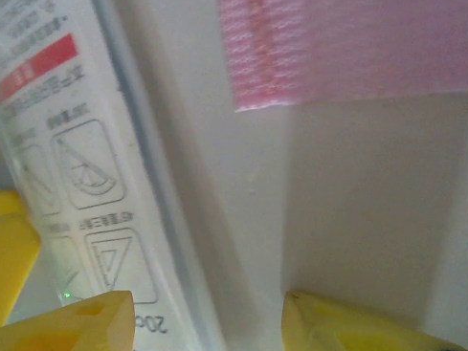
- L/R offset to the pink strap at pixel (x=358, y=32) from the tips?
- Right by 1.0in
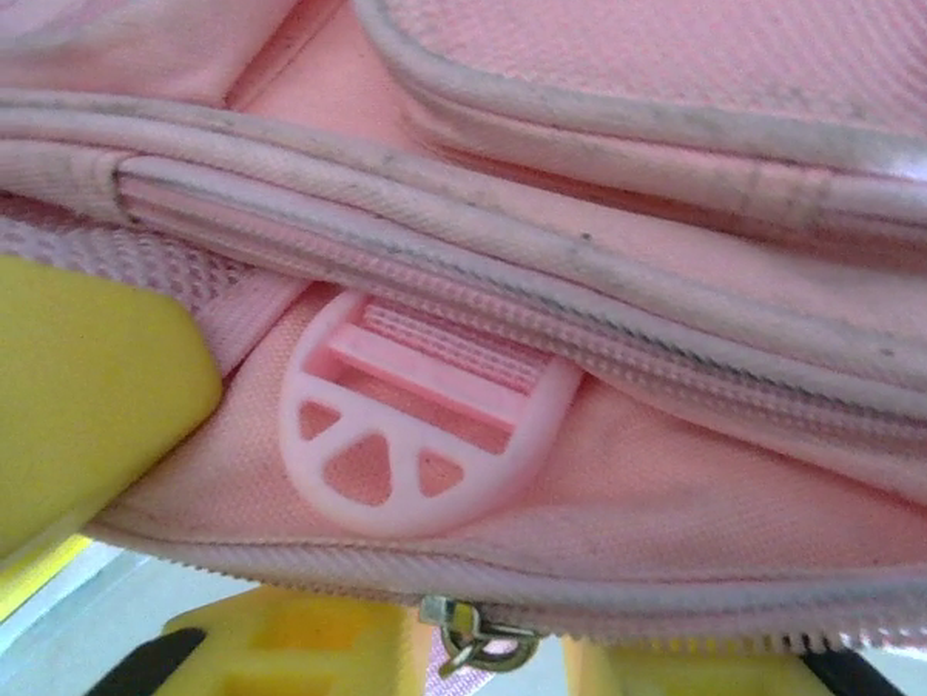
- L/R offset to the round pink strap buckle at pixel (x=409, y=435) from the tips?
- Left by 0.5in
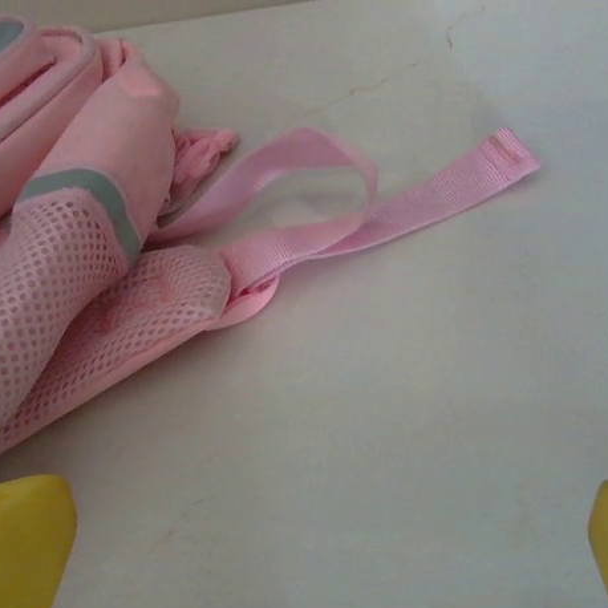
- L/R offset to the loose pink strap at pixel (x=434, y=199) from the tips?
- Right by 1.7in
